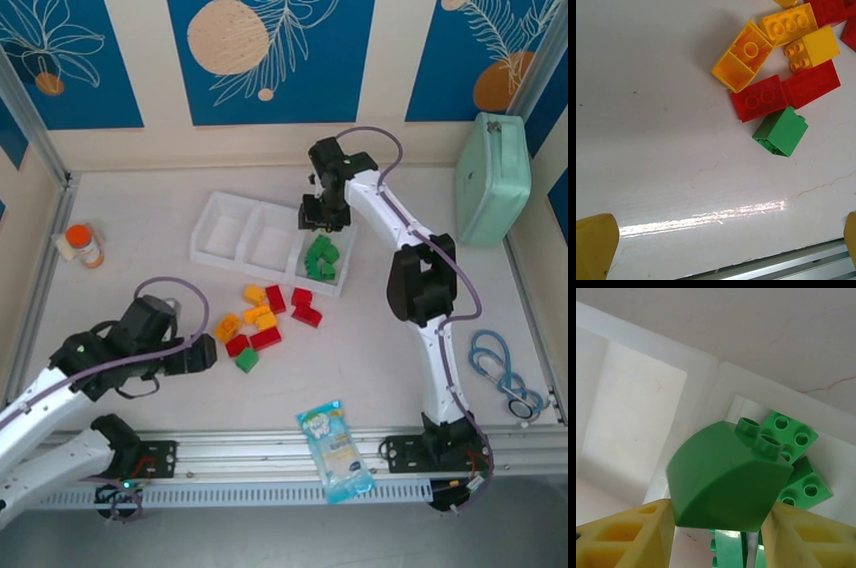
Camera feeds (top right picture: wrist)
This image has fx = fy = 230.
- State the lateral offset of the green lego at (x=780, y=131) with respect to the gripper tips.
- Right by 4.8 centimetres.
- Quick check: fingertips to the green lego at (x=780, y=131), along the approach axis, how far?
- 13.0 centimetres.
